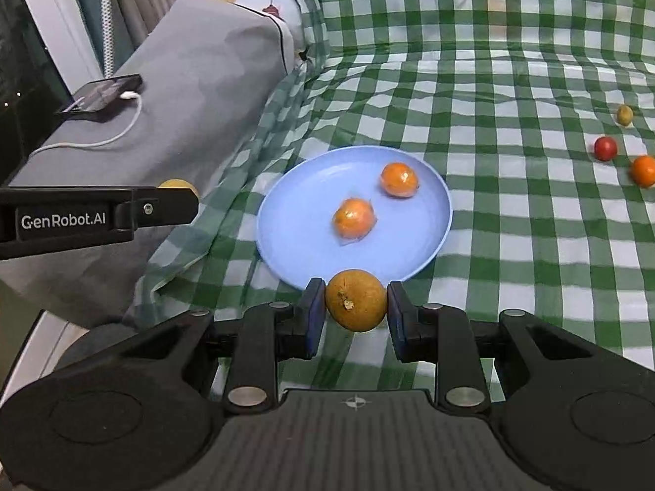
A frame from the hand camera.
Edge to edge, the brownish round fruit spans 2 centimeters.
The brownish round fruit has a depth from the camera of 11 centimeters.
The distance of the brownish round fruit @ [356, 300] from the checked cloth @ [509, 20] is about 61 centimeters.
